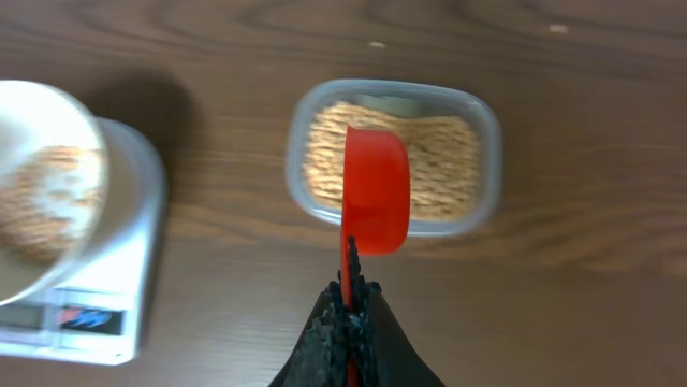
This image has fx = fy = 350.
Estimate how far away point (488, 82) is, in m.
0.357
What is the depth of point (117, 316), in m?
0.306
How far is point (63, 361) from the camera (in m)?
0.319
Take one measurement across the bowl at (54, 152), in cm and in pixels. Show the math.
Real size ≈ 14.4 cm
Opposite edges: (54, 87), (54, 284)
Size in the image = 284 − 87 = 197 px
